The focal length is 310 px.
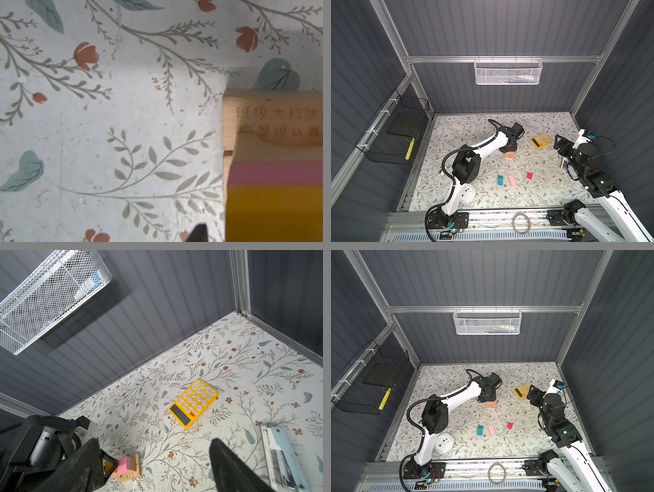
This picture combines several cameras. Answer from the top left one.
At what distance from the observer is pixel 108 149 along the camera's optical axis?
0.18m

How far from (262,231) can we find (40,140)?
13.2cm

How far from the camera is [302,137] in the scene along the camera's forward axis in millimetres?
137

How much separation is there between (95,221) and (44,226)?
0.085ft

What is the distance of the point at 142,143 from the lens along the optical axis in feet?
0.58

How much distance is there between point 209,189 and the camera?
173 millimetres

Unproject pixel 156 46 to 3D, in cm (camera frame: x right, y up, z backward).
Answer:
(-0.2, 3.4, -15.9)

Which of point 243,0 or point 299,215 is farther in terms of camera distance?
point 243,0

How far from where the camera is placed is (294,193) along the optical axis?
9.2 cm

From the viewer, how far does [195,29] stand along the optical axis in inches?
5.95

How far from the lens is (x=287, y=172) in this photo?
0.10 m

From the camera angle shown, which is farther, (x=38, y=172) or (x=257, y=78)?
(x=38, y=172)

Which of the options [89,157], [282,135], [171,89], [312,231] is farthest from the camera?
[89,157]

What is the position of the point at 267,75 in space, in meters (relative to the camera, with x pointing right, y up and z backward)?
(0.051, 0.020, -0.147)

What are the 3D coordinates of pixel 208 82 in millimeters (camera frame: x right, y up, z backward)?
(23, 17, -157)

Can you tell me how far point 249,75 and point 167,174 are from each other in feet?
0.21

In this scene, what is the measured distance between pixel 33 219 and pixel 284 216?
0.496ft

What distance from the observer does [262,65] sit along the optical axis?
0.15 m

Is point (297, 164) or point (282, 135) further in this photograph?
point (282, 135)

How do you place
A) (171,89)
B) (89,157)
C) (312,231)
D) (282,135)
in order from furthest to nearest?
(89,157) > (171,89) > (282,135) > (312,231)

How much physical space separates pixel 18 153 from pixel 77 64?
0.05 metres

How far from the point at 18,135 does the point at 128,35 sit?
73 mm

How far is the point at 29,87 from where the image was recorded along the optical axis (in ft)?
0.60
